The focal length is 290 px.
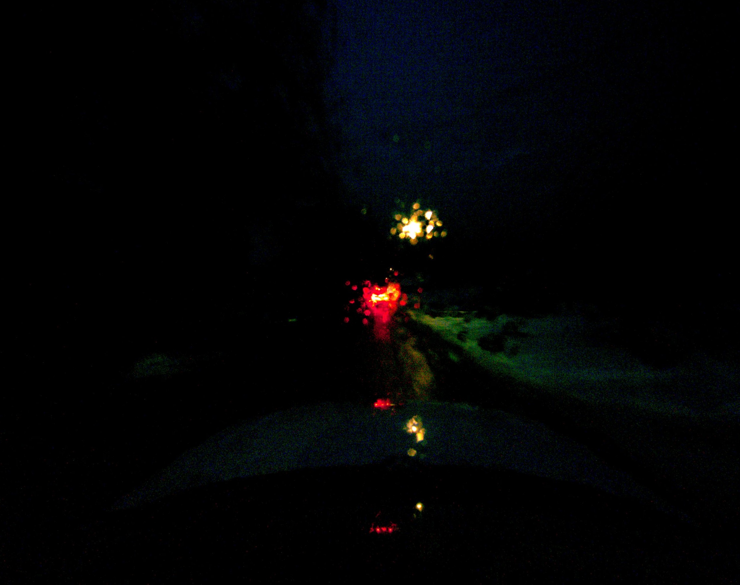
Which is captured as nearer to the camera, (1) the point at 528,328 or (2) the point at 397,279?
(1) the point at 528,328

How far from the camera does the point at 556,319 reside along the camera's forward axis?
11780 millimetres

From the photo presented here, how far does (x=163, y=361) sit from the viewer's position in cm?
674

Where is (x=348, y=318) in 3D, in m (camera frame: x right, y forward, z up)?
(-1.31, 17.47, -1.60)

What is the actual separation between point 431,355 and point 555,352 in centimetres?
269

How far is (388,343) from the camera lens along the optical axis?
8394 millimetres

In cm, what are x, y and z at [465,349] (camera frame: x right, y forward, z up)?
(242, 715, -143)

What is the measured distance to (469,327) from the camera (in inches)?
444

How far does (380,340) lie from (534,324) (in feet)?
21.0

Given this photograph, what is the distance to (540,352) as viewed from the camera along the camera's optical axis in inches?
243

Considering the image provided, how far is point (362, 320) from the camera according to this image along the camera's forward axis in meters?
15.8

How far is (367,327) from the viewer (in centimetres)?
1243

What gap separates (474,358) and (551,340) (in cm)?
301

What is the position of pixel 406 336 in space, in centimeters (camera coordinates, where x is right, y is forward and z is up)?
(123, 969, -149)

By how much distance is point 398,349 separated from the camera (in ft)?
25.5

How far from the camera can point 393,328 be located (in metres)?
12.0

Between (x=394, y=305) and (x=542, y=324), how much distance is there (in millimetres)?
61581

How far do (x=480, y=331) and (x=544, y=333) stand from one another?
6.29 feet

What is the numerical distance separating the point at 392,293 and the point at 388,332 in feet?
202
